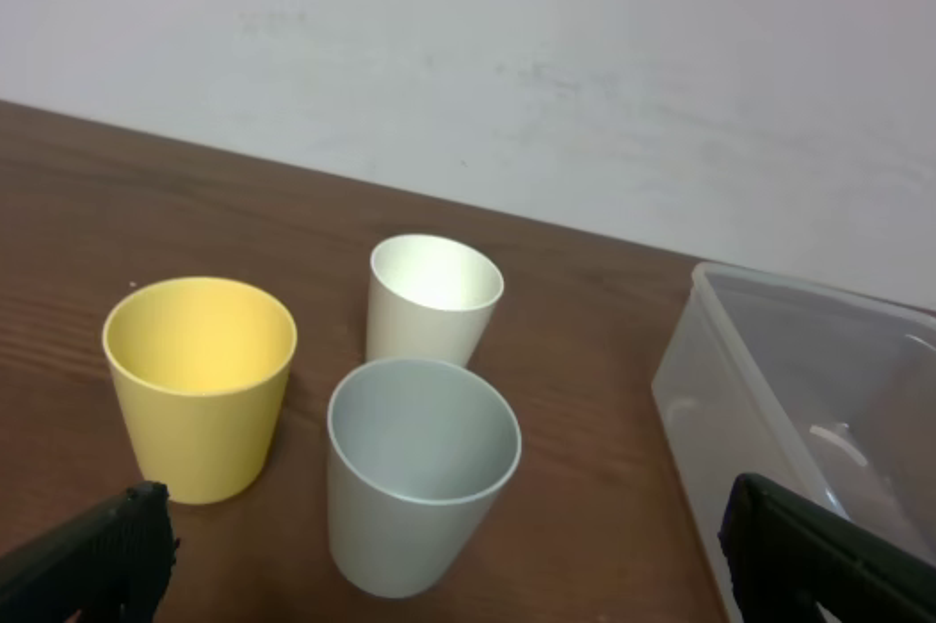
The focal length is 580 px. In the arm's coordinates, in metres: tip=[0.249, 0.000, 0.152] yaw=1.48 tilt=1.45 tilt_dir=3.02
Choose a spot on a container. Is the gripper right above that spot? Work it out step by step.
Container: pixel (826, 390)
Spot straight below the gripper: below the picture
Offset right in the picture ≈ 0.318 m
Offset up in the picture ≈ 0.249 m
Picture right, in the arm's axes = (cos(yaw), sin(yaw)) = (cos(1.48), sin(1.48)) = (0.091, 0.996)
Picture up, in the arm's axes = (-sin(yaw), cos(yaw)) = (-0.996, 0.091)
Move = offset right * picture right + offset up * picture up = 0.318 * (0.091, 0.996) + 0.249 * (-0.996, 0.091) = (-0.219, 0.339) m
New position = tip + move = (0.249, 0.000) + (-0.219, 0.339) = (0.030, 0.339) m
Length of the move = sqrt((-0.219)^2 + 0.339^2) = 0.404 m
Lined up (within 0.02 m)? 0.404 >= 0.02, so no
